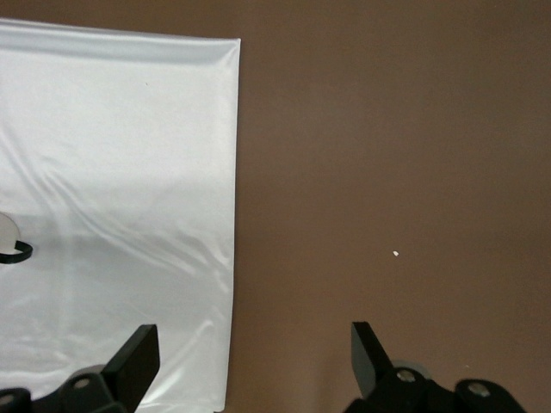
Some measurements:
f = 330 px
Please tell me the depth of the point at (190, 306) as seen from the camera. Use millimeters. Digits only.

608

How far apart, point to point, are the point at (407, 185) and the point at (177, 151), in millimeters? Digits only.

408

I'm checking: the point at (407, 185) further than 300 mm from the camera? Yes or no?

Yes.

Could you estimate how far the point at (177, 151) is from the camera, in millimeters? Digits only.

561

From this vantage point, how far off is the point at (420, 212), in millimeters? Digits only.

610

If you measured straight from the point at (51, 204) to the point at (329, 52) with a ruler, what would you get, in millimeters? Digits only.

533

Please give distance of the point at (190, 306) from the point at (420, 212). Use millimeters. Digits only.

456

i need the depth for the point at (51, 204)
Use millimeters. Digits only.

559

